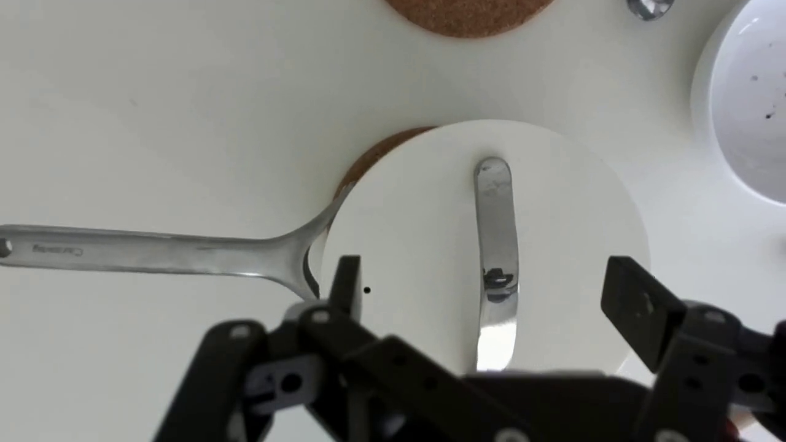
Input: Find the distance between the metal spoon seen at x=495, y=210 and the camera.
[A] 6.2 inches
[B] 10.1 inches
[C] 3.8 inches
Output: B
